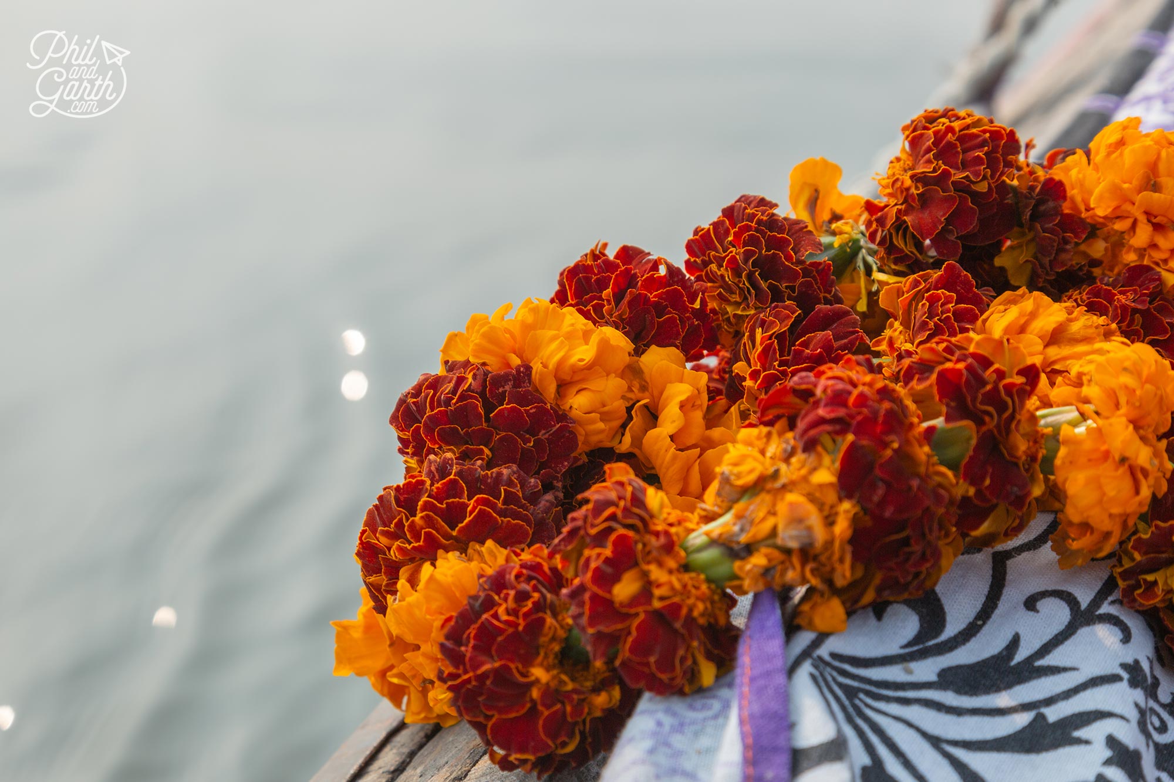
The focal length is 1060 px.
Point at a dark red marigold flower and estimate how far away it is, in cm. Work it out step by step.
Pixel: (881, 478)
Edges: (839, 365), (921, 593)
Size in the image = √((921 - 839)² + (593 - 365)²) = 242 px
Real size ≈ 4.9 cm
Distance = focal length × real size / size in the image = 1060 × 4.9 / 242 = 21.5 cm
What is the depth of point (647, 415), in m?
0.302
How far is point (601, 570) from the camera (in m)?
0.218
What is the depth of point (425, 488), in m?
0.272
